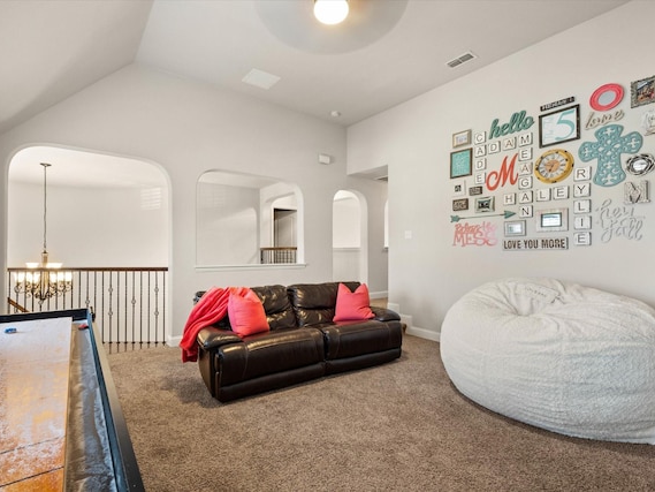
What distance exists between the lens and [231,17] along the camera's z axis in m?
3.28

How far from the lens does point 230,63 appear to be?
413 centimetres

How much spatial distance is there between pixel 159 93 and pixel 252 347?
340 cm

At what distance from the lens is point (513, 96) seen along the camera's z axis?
388cm

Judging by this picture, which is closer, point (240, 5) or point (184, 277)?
point (240, 5)

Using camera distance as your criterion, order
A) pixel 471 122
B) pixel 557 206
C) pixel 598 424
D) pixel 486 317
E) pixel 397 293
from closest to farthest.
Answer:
pixel 598 424 → pixel 486 317 → pixel 557 206 → pixel 471 122 → pixel 397 293

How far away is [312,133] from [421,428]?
4626 millimetres

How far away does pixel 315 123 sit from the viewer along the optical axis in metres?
5.75

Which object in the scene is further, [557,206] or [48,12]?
[557,206]

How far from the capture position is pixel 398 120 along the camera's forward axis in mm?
5170

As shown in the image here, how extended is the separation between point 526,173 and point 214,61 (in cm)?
373

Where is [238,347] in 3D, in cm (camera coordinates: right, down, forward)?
(-69, 79, 271)

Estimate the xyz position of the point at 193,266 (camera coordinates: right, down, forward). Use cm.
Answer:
(-173, 27, 453)

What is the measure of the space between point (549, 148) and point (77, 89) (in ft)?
16.2

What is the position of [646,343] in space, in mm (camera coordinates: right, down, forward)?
(1881, 578, 2082)

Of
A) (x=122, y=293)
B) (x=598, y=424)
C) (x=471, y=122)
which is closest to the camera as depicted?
(x=598, y=424)

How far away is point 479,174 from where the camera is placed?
4.18 meters

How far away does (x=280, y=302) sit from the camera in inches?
143

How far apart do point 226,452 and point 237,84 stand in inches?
169

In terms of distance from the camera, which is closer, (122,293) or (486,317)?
(486,317)

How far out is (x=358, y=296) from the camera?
12.5 feet

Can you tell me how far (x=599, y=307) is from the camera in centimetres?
236

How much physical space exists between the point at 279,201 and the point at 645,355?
8175 mm
